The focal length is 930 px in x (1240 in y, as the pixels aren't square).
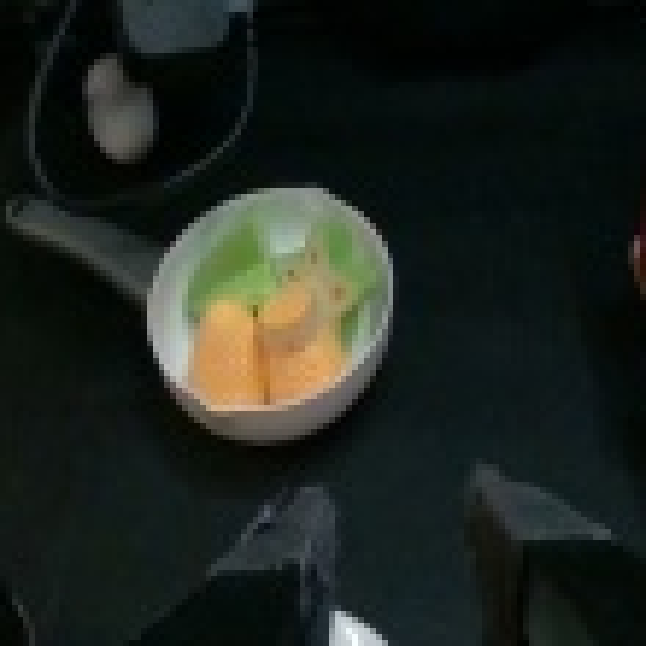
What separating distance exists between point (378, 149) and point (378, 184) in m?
0.027

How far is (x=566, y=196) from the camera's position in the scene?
0.503 meters

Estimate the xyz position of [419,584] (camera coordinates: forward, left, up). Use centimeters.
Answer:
(36.6, -3.9, -7.9)

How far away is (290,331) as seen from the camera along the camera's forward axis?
0.410 metres

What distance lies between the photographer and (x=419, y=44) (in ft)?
1.843

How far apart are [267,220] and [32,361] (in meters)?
0.127

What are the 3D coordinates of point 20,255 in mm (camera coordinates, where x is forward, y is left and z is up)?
(508, 163, 27)

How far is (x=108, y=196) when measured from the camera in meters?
0.528

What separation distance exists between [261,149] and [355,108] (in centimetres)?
6.2

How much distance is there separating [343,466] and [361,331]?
53 millimetres

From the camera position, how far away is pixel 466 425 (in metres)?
0.412

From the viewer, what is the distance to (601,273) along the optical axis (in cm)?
46.5

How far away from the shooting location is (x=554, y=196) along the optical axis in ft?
1.653

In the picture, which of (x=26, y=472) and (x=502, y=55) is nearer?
(x=26, y=472)

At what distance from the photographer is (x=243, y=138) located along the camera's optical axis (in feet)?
1.807

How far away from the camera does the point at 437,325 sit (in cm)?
45.1

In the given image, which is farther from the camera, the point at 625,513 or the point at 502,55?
the point at 502,55

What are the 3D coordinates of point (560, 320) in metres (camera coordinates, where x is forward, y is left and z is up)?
(0.447, -0.116, 0.001)

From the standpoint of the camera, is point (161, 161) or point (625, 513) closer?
point (625, 513)

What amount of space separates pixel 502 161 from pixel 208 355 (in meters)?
0.205

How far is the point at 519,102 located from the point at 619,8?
115mm
